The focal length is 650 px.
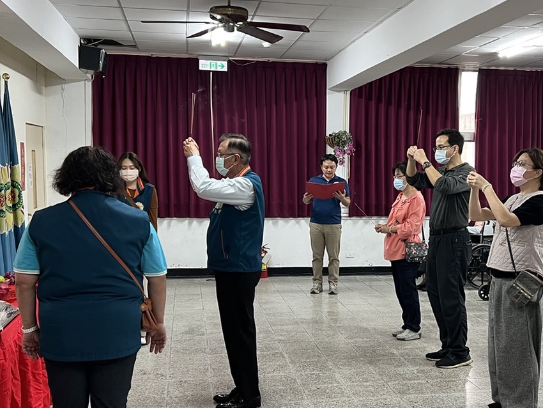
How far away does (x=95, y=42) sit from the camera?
7.65 metres

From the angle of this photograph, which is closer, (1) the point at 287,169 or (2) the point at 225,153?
(2) the point at 225,153

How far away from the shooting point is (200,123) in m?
8.48

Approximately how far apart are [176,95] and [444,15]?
4370 millimetres

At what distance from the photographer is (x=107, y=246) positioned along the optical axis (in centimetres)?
243

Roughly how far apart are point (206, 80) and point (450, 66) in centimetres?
324

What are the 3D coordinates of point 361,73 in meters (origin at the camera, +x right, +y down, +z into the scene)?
(0.99, -1.42, 7.10)

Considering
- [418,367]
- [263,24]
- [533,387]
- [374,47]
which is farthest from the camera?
[374,47]

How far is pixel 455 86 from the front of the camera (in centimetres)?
876

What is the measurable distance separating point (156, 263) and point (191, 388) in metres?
1.76

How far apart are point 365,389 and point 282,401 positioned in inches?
22.5

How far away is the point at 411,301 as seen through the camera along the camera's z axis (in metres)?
5.23

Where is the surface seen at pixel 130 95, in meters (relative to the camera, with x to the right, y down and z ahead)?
(-1.76, -1.36, 8.38)

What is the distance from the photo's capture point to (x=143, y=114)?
27.6 ft

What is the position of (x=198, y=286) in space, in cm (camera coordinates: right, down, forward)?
(-87, 99, 784)

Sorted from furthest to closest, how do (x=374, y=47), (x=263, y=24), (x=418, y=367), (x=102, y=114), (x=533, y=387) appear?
(x=102, y=114)
(x=374, y=47)
(x=263, y=24)
(x=418, y=367)
(x=533, y=387)

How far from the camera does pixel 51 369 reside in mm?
2495

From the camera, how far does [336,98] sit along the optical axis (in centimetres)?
876

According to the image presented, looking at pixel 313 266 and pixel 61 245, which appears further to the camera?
pixel 313 266

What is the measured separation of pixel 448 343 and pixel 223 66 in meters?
4.80

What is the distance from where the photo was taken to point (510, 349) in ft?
11.0

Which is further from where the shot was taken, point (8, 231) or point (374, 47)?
point (374, 47)

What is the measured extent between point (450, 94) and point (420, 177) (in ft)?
13.3
